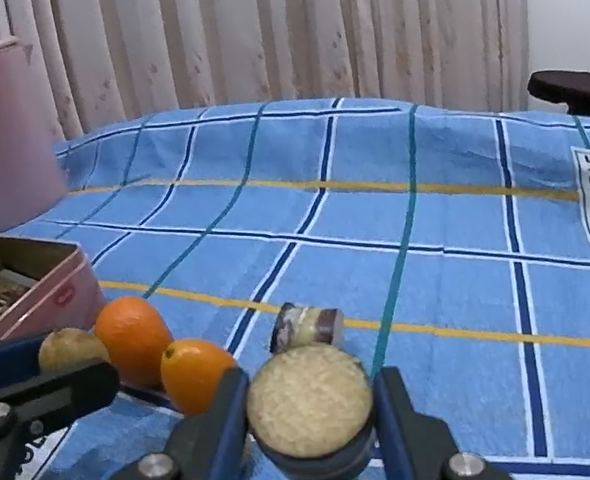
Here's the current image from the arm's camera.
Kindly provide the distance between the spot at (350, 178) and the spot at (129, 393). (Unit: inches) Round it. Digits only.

10

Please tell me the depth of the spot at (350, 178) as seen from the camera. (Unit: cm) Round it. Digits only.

38

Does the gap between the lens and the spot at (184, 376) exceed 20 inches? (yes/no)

no

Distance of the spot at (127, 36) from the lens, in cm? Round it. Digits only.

104

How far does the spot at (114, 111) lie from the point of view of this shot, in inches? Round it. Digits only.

42

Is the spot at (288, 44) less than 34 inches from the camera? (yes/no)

no

